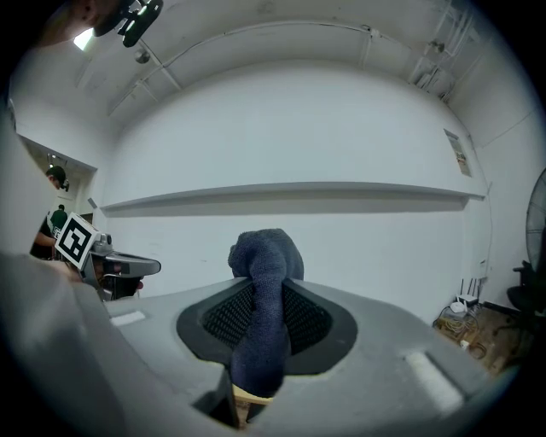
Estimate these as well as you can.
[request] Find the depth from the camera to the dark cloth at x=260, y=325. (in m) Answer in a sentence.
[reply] Measured from the camera, the dark cloth at x=260, y=325 is 0.087 metres away.
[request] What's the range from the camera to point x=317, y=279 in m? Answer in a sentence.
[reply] The z-distance from the camera to point x=317, y=279 is 0.752 metres.
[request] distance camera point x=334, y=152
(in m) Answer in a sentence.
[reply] From the viewpoint of this photo, point x=334, y=152 is 0.686 metres away.
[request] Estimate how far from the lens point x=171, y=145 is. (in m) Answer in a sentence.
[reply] From where the picture was taken, point x=171, y=145 is about 0.907 metres away.
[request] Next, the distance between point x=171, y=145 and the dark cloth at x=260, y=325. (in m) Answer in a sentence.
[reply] distance from point x=171, y=145 to the dark cloth at x=260, y=325 is roughly 1.402 metres
